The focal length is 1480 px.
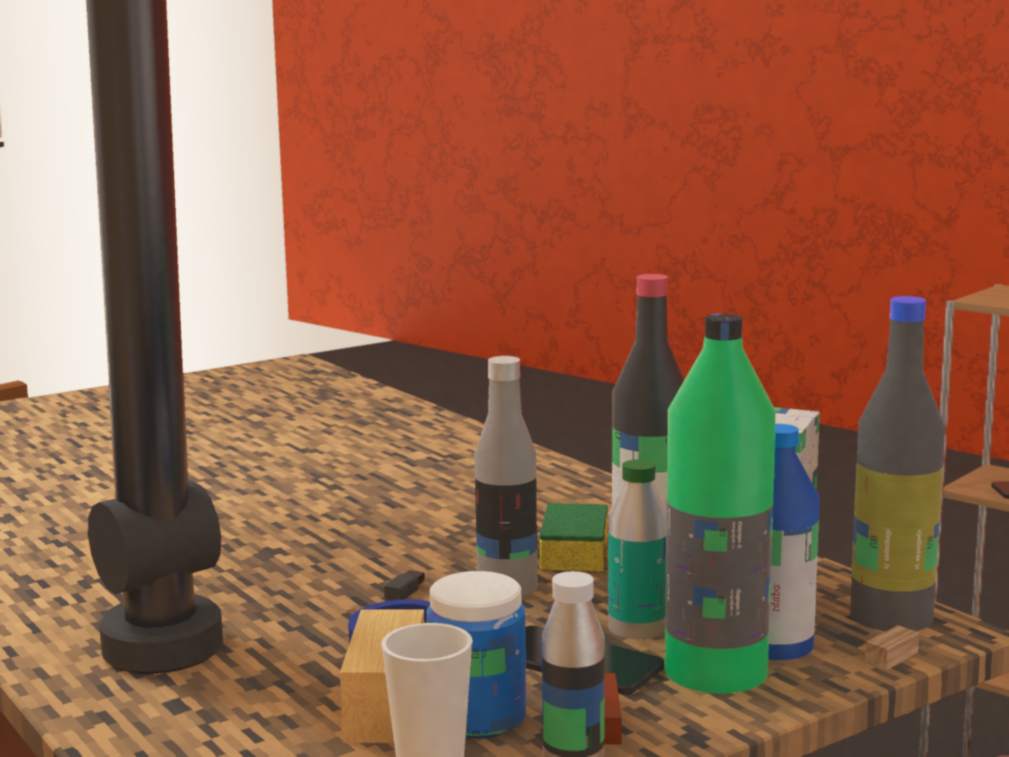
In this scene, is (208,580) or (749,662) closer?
(749,662)

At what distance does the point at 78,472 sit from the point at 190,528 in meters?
0.621

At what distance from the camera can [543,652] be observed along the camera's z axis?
109.8 cm

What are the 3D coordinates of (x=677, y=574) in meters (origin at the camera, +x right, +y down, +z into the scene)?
(0.144, 0.163, 1.229)

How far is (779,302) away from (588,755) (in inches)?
160.40

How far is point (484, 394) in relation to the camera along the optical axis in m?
5.465

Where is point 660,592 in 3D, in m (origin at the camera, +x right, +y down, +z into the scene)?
(0.141, 0.194, 1.337)

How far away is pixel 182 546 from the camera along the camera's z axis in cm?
127.9

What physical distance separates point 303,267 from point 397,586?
17.580 feet

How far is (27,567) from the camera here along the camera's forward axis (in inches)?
60.44

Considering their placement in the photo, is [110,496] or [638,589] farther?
[110,496]

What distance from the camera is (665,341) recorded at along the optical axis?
1.442 metres

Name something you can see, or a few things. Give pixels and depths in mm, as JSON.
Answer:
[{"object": "bottle", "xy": [573, 671], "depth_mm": 1084}, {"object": "block", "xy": [891, 648], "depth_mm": 1271}]

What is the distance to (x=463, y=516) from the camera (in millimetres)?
1667

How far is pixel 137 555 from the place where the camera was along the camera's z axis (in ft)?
4.113

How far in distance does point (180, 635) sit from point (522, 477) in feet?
1.149

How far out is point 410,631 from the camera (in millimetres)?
1093

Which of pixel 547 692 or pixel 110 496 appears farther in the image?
pixel 110 496
